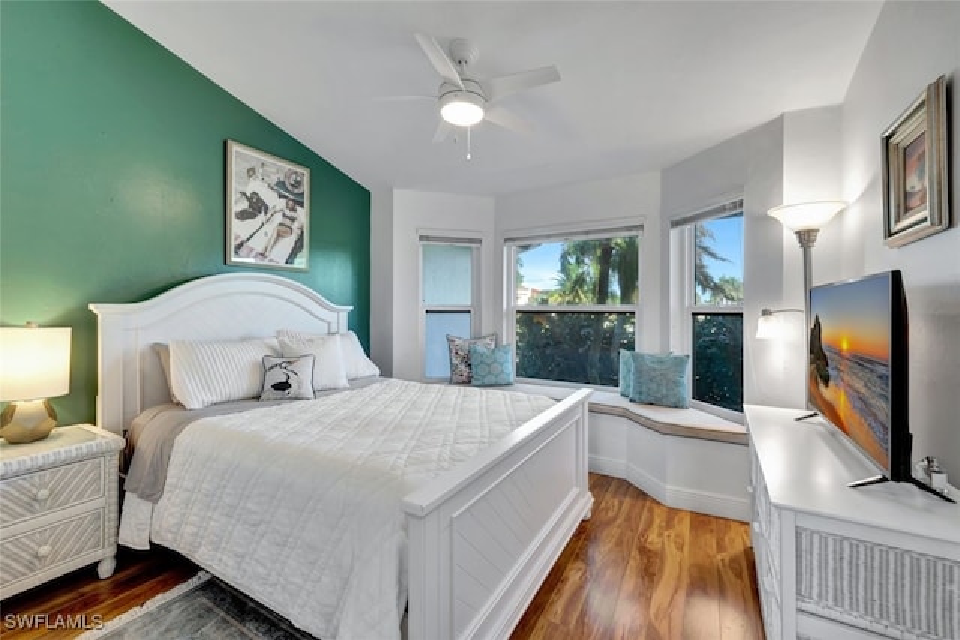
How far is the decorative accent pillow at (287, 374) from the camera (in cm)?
243.0
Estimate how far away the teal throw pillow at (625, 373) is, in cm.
333.2
